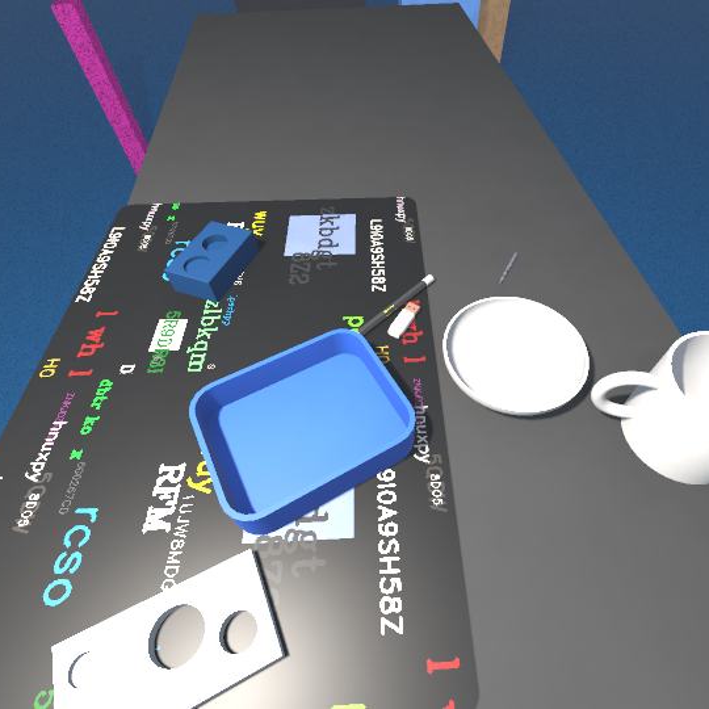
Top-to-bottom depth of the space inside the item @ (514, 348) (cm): 2.0
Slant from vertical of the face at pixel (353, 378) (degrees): 90
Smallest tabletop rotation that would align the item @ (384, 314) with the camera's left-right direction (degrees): 43
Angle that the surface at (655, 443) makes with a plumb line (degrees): 0
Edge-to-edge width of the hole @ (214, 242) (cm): 2.5
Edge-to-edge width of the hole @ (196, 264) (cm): 2.5
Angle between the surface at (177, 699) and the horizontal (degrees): 0
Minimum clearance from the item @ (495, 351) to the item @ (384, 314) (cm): 5.5
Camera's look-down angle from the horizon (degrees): 53
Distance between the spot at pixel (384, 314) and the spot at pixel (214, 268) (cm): 16.9
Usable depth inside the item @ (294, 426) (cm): 3.0
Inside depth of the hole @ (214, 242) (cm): 0.9
